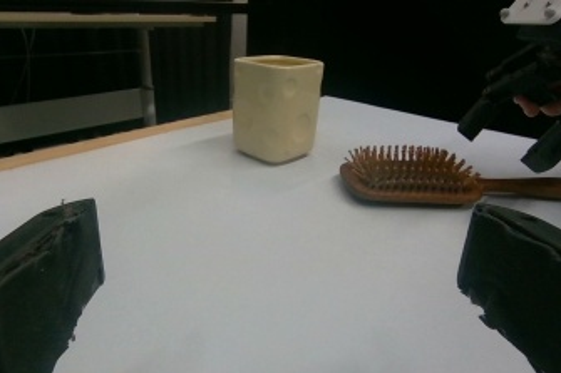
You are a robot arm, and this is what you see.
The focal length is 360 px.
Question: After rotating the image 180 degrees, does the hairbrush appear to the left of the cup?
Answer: yes

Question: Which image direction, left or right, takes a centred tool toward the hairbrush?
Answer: right

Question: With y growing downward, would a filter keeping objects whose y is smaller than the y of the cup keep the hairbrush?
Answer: no

